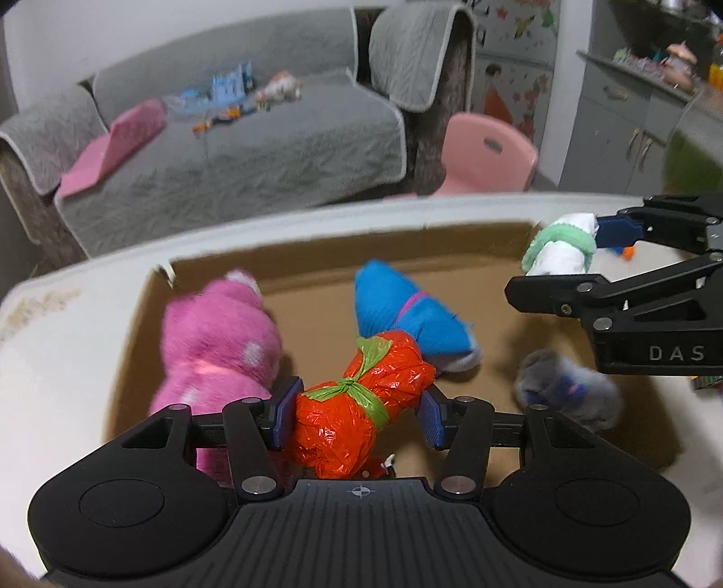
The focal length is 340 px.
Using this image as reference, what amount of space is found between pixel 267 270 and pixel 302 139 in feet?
2.36

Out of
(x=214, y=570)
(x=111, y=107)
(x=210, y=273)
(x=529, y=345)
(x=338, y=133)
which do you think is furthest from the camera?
(x=111, y=107)

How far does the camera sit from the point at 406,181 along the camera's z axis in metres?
1.01

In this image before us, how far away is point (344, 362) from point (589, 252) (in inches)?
6.51

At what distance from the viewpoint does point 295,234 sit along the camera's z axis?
1.098 feet

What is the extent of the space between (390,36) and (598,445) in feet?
3.82

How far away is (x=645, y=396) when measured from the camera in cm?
15.2

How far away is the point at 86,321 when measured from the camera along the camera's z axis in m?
0.27

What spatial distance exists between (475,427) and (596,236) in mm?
142

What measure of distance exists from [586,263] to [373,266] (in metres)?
0.14

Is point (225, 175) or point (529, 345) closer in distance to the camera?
point (529, 345)

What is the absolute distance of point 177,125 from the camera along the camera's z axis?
910mm

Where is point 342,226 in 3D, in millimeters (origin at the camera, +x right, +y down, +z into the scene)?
(-18, -84, 340)

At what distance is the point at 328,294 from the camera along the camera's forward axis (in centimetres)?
27.1

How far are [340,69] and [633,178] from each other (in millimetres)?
1161

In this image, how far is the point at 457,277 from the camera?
0.916 ft

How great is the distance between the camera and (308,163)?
892mm

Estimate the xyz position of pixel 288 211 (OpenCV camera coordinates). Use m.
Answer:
(-0.220, -0.294, 0.990)

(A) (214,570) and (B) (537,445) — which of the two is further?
(B) (537,445)

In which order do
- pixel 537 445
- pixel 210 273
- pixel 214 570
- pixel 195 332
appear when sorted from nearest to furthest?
pixel 214 570
pixel 537 445
pixel 195 332
pixel 210 273

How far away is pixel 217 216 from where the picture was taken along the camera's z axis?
36.96 inches

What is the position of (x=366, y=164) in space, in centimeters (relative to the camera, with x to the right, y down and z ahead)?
(1.7, -41.9, 92.8)

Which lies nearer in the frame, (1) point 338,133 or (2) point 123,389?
(2) point 123,389
